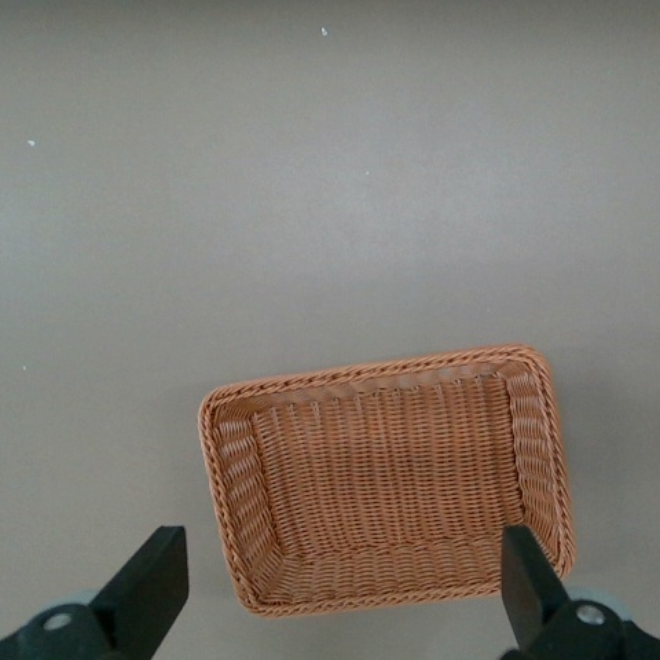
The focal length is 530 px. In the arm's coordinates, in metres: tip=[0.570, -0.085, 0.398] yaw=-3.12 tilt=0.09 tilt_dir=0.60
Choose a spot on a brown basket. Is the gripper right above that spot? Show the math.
Brown basket: pixel (217, 494)
Going straight down, the gripper lands at: (397, 343)
Offset right in the image ≈ -0.176 m
Offset up in the image ≈ -0.138 m
Image right, in the arm's axes = (cos(yaw), sin(yaw)) = (cos(-3.12), sin(-3.12)) = (-1.000, -0.022)
Image up, in the arm's axes = (-sin(yaw), cos(yaw)) = (0.022, -1.000)
Move = offset right × image right + offset up × image up = -0.176 × (-1.000, -0.022) + (-0.138) × (0.022, -1.000) = (0.173, 0.142) m
Goal = tip + move = (0.570, -0.085) + (0.173, 0.142) = (0.743, 0.057) m
Length of the move = √(0.173² + 0.142²) = 0.224 m
Lined up (within 0.02 m)? 0.224 ≥ 0.02, so no
